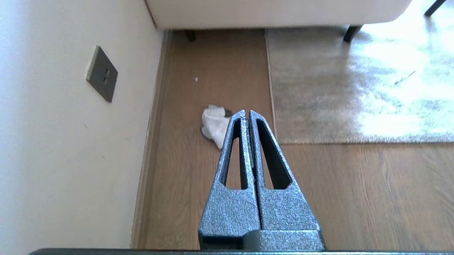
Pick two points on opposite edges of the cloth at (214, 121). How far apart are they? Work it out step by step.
Real size ≈ 11.7 cm
Edge pixels: (209, 139), (219, 106)
Size in pixels = √((219 - 209)² + (139 - 106)²) = 34 px
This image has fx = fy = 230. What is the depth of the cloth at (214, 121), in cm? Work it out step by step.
Distance = focal length × real size / size in pixels = 230 × 11.7 / 34 = 79.1 cm
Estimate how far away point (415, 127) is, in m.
0.78
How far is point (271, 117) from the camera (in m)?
0.82
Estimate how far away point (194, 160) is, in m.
0.77
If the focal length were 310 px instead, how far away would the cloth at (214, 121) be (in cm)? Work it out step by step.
Distance = focal length × real size / size in pixels = 310 × 11.7 / 34 = 106.7 cm
